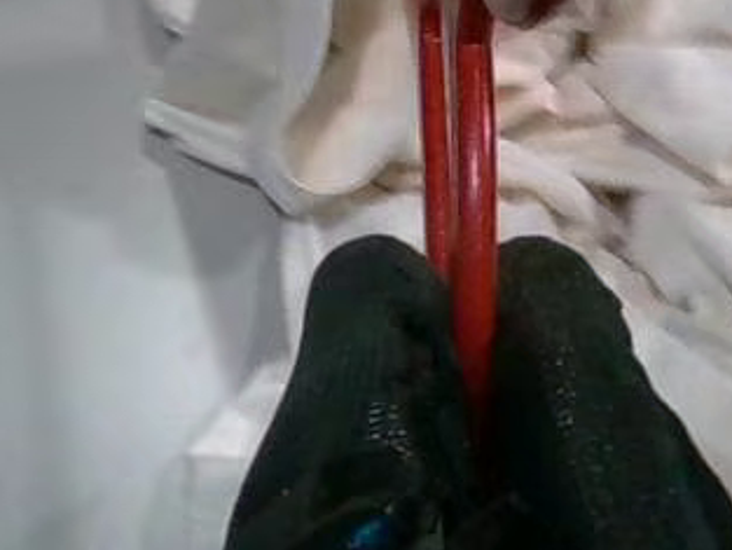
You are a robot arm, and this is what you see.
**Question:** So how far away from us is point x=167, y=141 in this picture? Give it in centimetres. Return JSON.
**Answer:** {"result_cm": 33.4}

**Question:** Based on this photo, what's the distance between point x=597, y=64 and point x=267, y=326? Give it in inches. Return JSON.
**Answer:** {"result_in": 5.3}

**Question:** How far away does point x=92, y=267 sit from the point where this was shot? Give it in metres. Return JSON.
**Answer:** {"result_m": 0.291}

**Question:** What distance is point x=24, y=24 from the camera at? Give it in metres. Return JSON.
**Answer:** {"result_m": 0.380}

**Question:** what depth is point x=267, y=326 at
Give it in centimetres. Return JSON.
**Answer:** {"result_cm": 28.0}

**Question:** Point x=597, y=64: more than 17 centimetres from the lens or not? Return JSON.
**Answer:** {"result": true}

